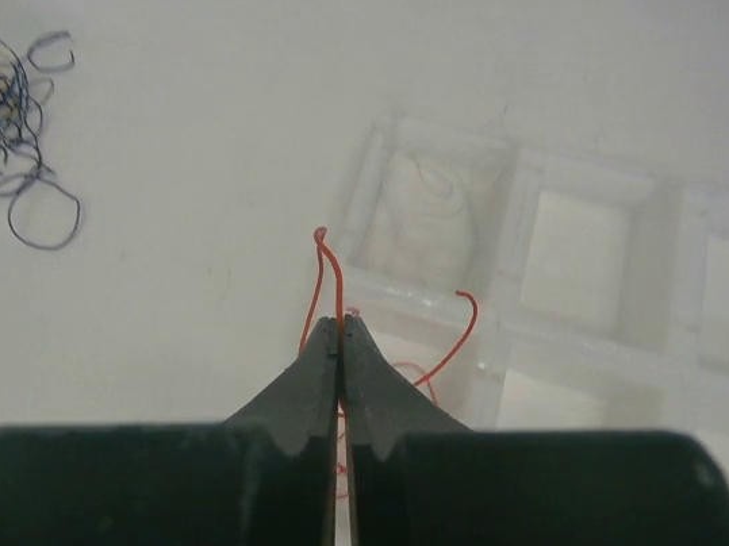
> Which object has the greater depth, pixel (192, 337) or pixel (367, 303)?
Pixel (192, 337) is deeper.
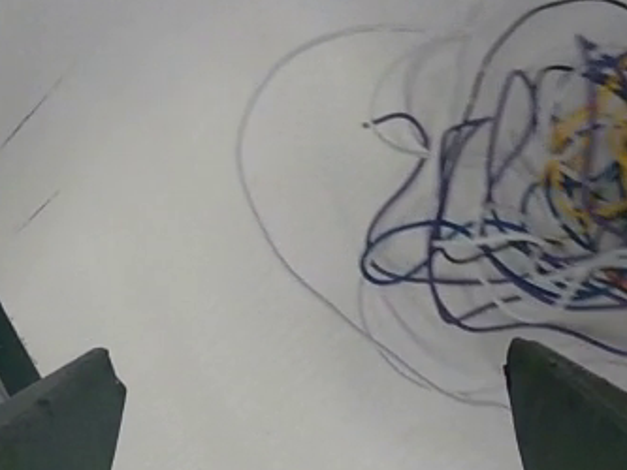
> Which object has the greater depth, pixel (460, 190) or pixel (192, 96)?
Pixel (192, 96) is deeper.
